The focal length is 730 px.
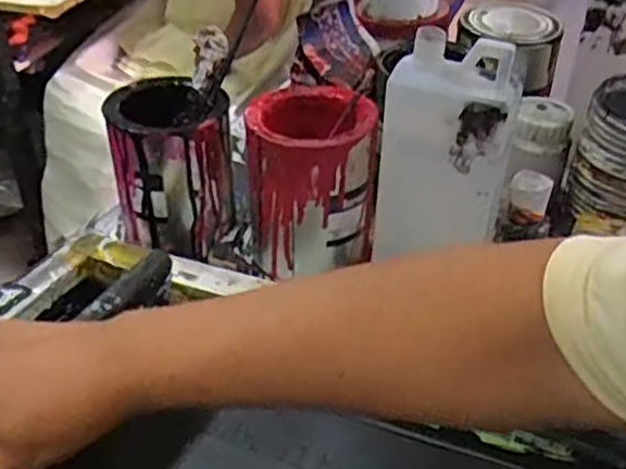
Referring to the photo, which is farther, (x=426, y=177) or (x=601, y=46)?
(x=601, y=46)

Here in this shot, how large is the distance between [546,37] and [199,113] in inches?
14.31

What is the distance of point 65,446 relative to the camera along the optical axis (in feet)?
1.237

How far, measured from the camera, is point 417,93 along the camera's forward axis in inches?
21.18

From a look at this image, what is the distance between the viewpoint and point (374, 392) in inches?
13.91

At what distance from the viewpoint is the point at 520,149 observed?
705 millimetres

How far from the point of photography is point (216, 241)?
70.9 centimetres

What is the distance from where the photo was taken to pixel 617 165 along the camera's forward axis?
65.2 centimetres

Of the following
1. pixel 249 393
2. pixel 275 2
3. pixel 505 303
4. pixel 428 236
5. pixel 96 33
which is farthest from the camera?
pixel 96 33

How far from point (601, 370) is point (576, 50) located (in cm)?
51.7

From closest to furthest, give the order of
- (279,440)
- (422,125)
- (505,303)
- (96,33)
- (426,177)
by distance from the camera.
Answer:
(505,303)
(279,440)
(422,125)
(426,177)
(96,33)

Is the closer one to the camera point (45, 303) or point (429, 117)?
point (429, 117)

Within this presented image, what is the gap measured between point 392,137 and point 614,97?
27.2cm

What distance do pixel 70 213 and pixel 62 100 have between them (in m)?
0.250

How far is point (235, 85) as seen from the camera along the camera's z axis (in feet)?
5.548

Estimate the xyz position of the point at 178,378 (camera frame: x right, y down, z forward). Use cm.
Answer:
(-6.7, 7.2, 36.8)

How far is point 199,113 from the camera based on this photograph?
65.8 centimetres

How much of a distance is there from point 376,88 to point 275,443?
375 millimetres

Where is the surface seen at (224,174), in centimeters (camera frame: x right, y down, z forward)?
(-8.2, -5.6, 68.2)

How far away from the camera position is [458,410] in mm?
347

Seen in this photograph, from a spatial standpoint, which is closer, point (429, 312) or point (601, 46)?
point (429, 312)

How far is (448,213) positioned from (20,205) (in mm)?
1454

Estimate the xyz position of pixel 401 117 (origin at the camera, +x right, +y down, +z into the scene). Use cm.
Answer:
(6.6, -8.7, 54.6)
